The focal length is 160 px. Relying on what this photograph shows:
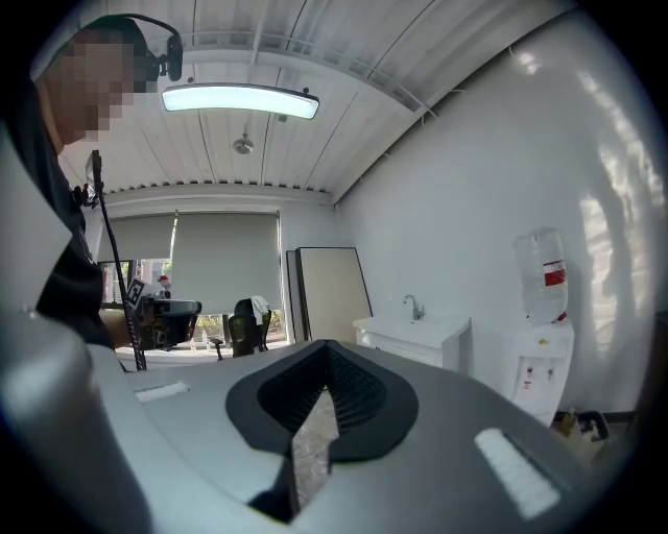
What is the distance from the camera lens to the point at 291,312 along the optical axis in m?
2.158

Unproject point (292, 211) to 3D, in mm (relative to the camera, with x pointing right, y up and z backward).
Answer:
(-657, 903, -2650)

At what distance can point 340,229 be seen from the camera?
115.41 inches

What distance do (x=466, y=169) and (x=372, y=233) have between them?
136.3 cm

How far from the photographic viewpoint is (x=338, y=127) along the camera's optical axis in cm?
148.7

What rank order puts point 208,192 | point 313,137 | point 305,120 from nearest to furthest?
1. point 305,120
2. point 313,137
3. point 208,192

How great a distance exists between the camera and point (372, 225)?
2148 millimetres

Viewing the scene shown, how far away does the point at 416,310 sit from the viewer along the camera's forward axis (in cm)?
145.4

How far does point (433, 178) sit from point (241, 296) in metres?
2.903

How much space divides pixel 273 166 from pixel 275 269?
5.264ft

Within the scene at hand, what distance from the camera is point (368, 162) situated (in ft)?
6.084

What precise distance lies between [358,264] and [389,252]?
0.647 meters

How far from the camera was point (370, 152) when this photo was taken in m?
1.787

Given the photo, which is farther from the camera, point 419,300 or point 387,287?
point 387,287

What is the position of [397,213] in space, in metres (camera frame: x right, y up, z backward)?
(0.790, 0.582, -1.731)

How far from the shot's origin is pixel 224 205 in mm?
2200

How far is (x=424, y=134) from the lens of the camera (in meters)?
1.248

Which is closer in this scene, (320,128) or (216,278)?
(320,128)

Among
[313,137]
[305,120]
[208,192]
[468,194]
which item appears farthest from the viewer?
[208,192]

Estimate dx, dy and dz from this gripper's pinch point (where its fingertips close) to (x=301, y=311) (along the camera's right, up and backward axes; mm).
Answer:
(-403, -637, -2037)

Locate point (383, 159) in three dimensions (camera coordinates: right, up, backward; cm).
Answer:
(72.3, 140.4, -184.9)

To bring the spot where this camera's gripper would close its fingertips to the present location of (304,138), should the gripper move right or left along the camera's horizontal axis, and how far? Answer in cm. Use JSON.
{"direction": "left", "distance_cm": 30.5}

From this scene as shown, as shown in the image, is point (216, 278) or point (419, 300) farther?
point (216, 278)

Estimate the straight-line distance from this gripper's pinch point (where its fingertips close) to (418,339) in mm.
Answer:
1153

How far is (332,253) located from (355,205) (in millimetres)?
901

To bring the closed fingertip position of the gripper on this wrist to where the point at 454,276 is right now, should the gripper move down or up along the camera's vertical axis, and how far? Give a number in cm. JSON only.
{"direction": "down", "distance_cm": 7.2}

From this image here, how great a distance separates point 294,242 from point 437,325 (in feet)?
7.373
